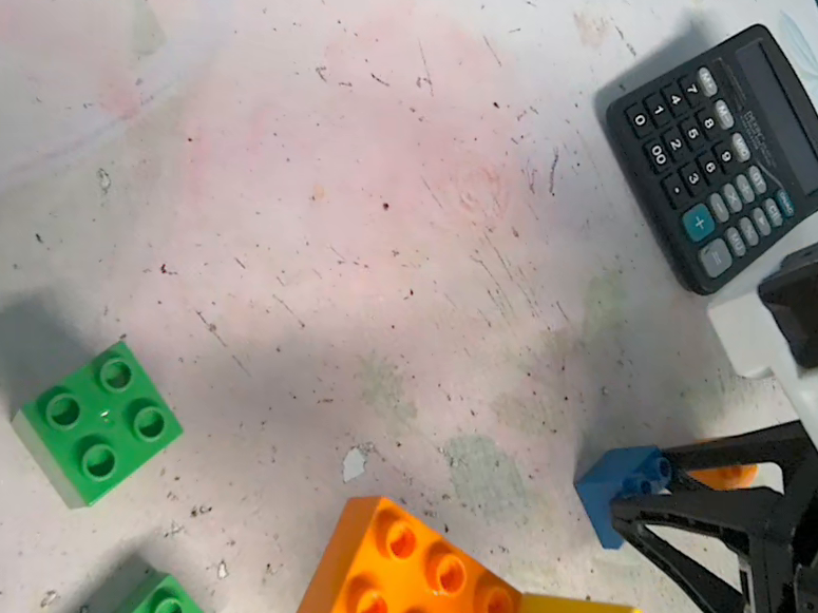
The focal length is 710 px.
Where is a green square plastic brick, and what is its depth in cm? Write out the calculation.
Pixel: (96, 423)
Opposite edges: (65, 379), (131, 473)
Size in pixels = sqrt((131 - 65)**2 + (473 - 379)**2) = 115 px
Real size ~ 3.1 cm
Depth = focal length * real size / size in pixels = 710 * 3.1 / 115 = 19.1 cm
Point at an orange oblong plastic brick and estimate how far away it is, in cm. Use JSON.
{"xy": [399, 604], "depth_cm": 16.9}
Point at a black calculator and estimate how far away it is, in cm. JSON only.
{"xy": [716, 137], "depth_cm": 43.3}
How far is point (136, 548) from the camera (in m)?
0.23
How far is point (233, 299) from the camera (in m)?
0.27
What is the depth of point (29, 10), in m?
0.26
